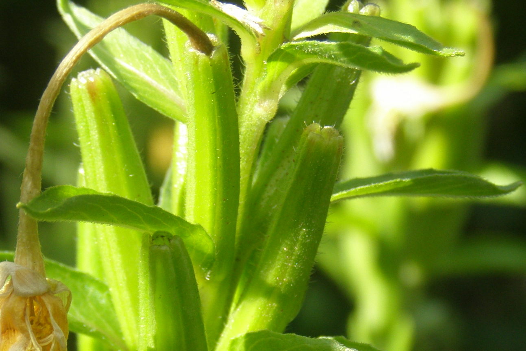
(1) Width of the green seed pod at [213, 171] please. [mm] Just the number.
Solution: 5
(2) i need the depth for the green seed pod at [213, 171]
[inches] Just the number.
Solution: 5.0
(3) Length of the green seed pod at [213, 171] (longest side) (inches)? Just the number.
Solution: 1.2
